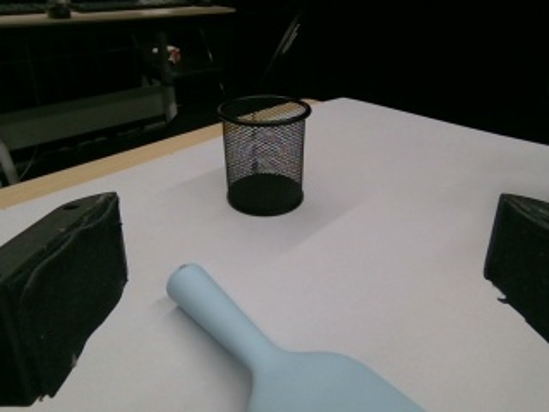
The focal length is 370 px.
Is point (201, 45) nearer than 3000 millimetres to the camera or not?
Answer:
Yes.
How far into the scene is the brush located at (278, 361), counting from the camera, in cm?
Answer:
Around 19.4 centimetres.
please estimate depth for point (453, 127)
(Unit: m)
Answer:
Around 0.605 metres.
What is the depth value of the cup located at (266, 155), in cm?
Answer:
Around 34.5 centimetres.
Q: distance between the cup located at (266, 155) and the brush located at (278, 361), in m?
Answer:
Around 0.198 metres.
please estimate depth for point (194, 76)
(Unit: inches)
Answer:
Around 76.6 inches.
